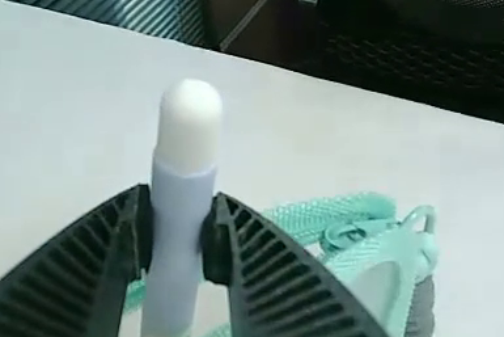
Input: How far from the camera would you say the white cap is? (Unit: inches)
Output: 5.1 inches
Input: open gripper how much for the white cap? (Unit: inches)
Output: 0.6 inches
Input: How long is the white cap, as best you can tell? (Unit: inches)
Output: 0.8 inches
